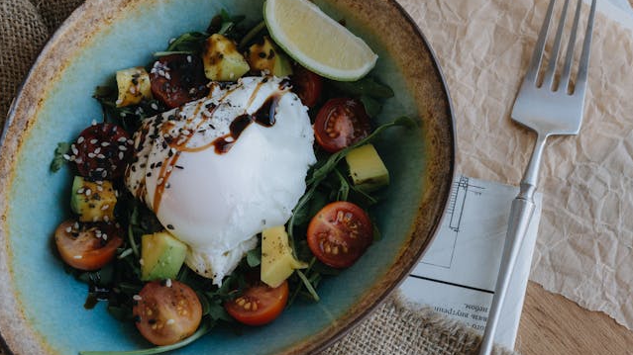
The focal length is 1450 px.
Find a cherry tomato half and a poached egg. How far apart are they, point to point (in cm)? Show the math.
Cherry tomato half: at (167, 311), depth ≈ 57.3 cm
Poached egg: at (224, 167), depth ≈ 58.0 cm
Difference across the image ≈ 6.1 cm
Depth difference = 58.0 - 57.3 = 0.7 cm
Distance = √(difference across the image² + depth difference²) = √(6.1² + 0.7²) = 6.1 cm
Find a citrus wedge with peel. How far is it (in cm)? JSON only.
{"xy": [315, 38], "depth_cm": 59.4}
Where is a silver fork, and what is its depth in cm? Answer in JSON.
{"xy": [547, 120], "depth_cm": 63.2}
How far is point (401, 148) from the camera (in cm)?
58.9
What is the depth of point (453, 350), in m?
0.613
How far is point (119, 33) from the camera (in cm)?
60.0
